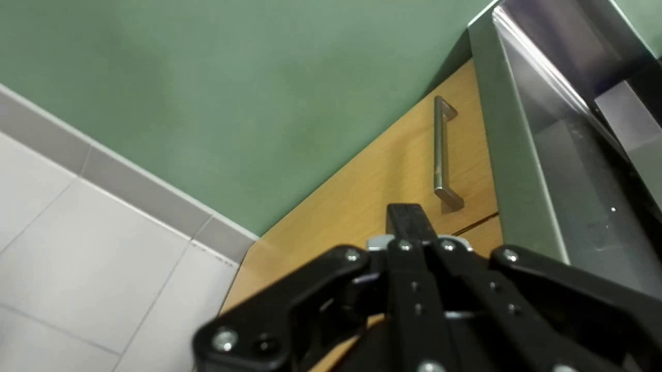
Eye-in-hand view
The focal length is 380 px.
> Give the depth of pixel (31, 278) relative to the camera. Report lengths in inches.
29.6
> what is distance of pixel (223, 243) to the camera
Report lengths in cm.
101.2
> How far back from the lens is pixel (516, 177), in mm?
289
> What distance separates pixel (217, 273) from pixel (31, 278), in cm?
38.3
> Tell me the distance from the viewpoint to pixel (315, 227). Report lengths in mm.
672
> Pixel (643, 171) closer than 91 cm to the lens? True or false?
true
